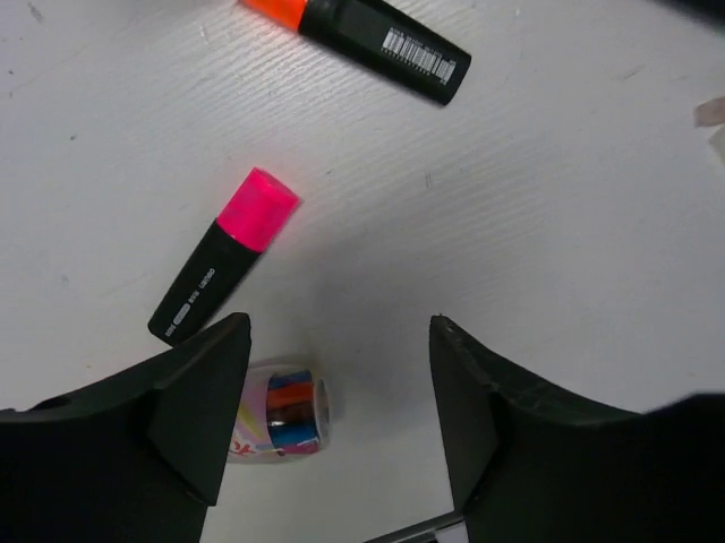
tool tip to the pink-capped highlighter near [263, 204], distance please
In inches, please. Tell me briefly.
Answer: The Euclidean distance from the gripper fingertips to the pink-capped highlighter near [263, 204] is 3.3 inches.
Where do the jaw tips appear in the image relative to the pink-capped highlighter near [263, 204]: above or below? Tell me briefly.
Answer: In the image, the jaw tips are below the pink-capped highlighter near [263, 204].
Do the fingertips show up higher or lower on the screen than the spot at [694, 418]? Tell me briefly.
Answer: In the 2D image, the fingertips appear higher than the spot at [694, 418].
